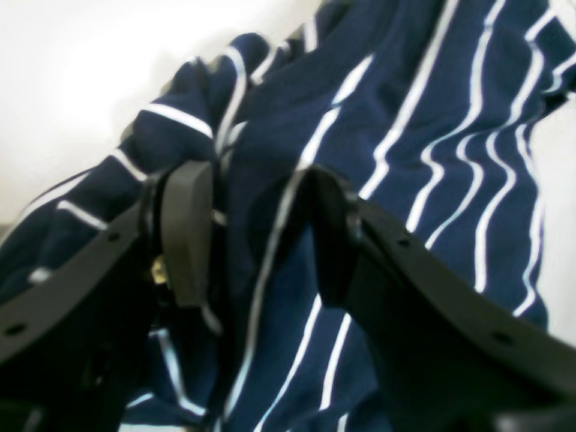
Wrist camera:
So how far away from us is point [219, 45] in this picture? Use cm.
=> Its depth is about 15 centimetres.
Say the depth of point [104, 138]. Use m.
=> The camera is 0.12 metres from point [104, 138].
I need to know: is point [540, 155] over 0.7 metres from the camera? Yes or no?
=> No
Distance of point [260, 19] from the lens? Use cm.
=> It's roughly 16 centimetres from the lens.
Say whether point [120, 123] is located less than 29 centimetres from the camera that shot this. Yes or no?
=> Yes
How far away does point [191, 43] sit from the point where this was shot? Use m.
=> That's 0.14 metres.
